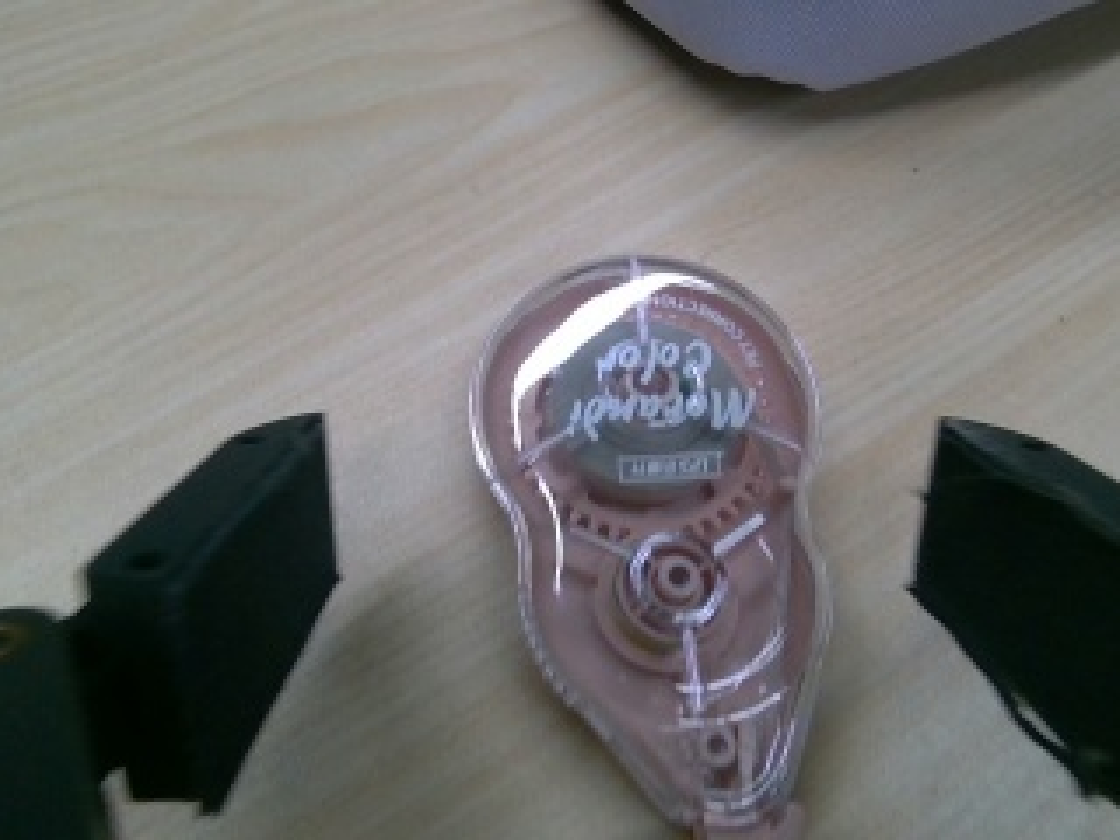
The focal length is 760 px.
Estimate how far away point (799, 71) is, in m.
0.144
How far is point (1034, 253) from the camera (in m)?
0.144
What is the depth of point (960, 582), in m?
0.086
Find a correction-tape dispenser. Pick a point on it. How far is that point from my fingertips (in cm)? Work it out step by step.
Where the fingertips would meet: at (625, 471), depth ≈ 11.4 cm
Correction-tape dispenser: at (652, 533), depth ≈ 10.3 cm
Ahead = object depth - fingertip depth = 10.3 - 11.4 = -1.1 cm
Right of the fingertips ≈ 0.3 cm
Down from the fingertips ≈ 0.8 cm
Distance = √(ahead² + right² + down²) = √((-1.1)² + 0.3² + 0.8²) = 1.4 cm
